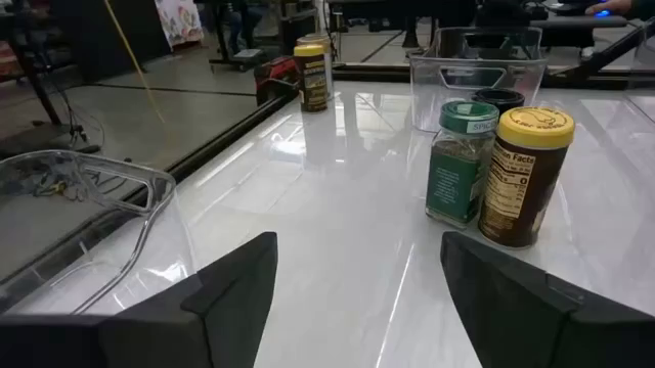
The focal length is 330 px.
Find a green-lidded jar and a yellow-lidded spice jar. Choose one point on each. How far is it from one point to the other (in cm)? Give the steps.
Green-lidded jar: at (463, 143), depth ≈ 26.3 cm
Yellow-lidded spice jar: at (535, 128), depth ≈ 22.7 cm
Difference in the image plane ≈ 3.7 cm
Depth difference = 26.3 - 22.7 = 3.6 cm
Total distance = sqrt(difference in the image plane^2 + depth difference^2) = sqrt(3.7^2 + 3.6^2) = 5.2 cm
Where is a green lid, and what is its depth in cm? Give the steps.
Position in the image: (469, 118)
Edge pixels: (440, 117), (498, 117)
Size in the image = 498 - 440 = 58 px
True size ≈ 4.3 cm
Depth = focal length * true size / size in the image = 330 * 4.3 / 58 = 24.5 cm
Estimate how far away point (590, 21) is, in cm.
87.8
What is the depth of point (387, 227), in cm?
31.5
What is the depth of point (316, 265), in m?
0.282
